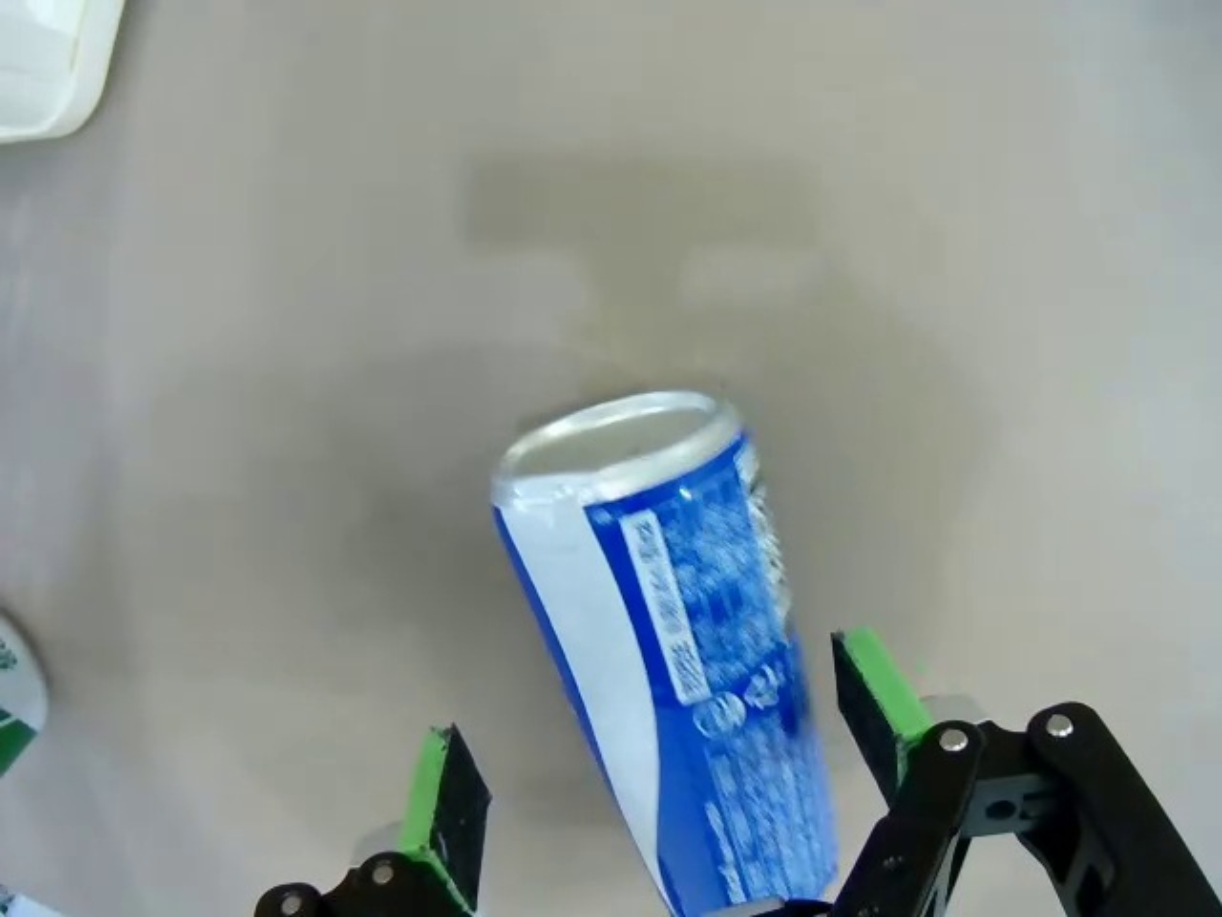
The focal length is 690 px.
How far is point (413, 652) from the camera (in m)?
0.163
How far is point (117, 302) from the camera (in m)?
0.131
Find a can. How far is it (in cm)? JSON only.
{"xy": [634, 520], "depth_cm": 11.6}
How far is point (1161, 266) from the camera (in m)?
0.150
